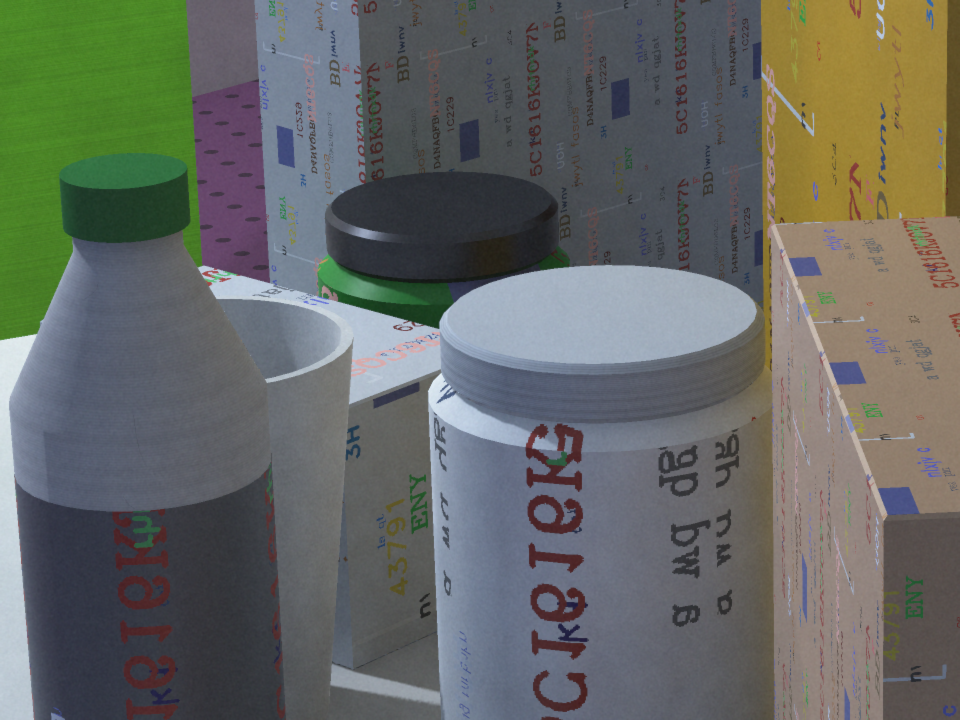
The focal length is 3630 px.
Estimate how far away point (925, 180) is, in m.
0.85
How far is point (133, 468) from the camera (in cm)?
84.2
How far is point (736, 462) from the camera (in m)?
0.86
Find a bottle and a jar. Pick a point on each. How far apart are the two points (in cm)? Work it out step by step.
Bottle: at (144, 472), depth ~ 84.2 cm
Jar: at (604, 499), depth ~ 85.4 cm
Gap in the image plane ~ 10.7 cm
Depth gap = 85.4 - 84.2 = 1.2 cm
Total distance = sqrt(gap in the image plane**2 + depth gap**2) = sqrt(10.7**2 + 1.2**2) = 10.8 cm
